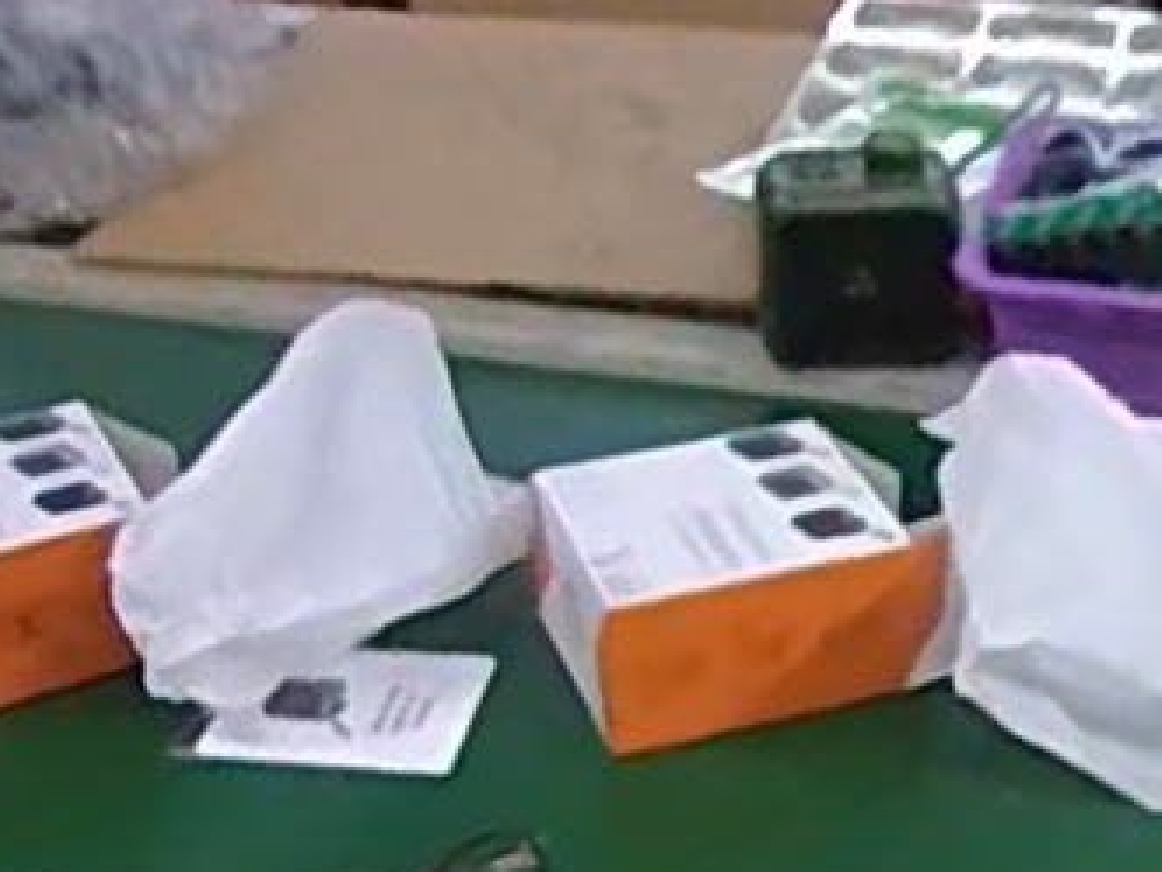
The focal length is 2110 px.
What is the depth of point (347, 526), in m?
0.736
